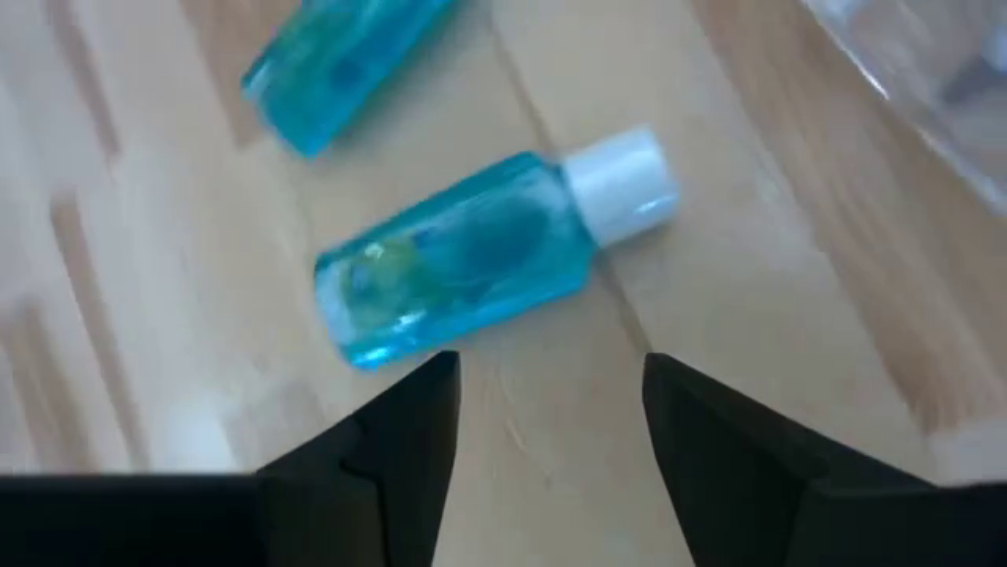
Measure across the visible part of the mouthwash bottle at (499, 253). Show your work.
True size ≈ 3.4 cm
Endpoints: (470, 178), (523, 311)
Size in pixels = √((523 − 470)² + (311 − 178)²) = 143 px
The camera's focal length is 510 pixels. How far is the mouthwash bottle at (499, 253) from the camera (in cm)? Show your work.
Distance = focal length × true size / size in pixels = 510 × 3.4 / 143 = 12.1 cm
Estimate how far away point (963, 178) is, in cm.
10.4
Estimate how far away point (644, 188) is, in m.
0.112
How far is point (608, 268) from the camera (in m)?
0.126
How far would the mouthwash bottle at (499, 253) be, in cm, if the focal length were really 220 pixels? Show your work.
Distance = focal length × true size / size in pixels = 220 × 3.4 / 143 = 5.2 cm
